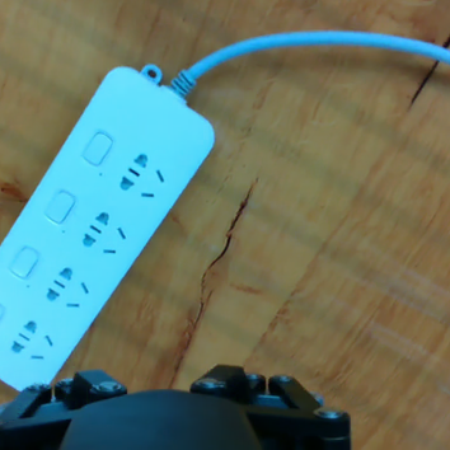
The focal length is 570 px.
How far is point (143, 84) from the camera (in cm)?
33.5
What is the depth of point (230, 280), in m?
0.387
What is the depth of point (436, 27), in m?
0.351
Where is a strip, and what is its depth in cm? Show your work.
Pixel: (83, 228)
Edge pixels: (33, 195), (135, 260)
Span in pixels = sqrt((135 - 33)**2 + (260 - 195)**2) = 121 px
Real span ~ 7.4 cm
Depth = focal length * real span / span in pixels = 570 * 7.4 / 121 = 34.9 cm
